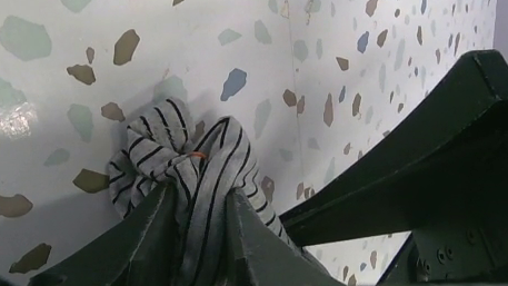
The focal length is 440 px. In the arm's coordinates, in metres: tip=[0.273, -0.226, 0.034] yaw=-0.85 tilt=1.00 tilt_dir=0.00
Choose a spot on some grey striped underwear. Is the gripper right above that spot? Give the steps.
Grey striped underwear: at (215, 165)
Spot straight below the gripper: (200, 196)
Gap right in the image ≈ 0.003 m
Gap up in the image ≈ 0.011 m
Image right, in the arm's axes = (cos(yaw), sin(yaw)) = (cos(-0.85), sin(-0.85)) = (0.660, -0.751)
Image up, in the arm's axes = (-sin(yaw), cos(yaw)) = (0.751, 0.660)
Move = gap right × image right + gap up × image up = 0.003 × (0.660, -0.751) + 0.011 × (0.751, 0.660) = (0.010, 0.005) m
Target = tip + move = (0.273, -0.226) + (0.010, 0.005) = (0.283, -0.221) m
Length of the move = √(0.010² + 0.005²) = 0.011 m
Lined up (within 0.02 m)? 0.011 < 0.02, so yes
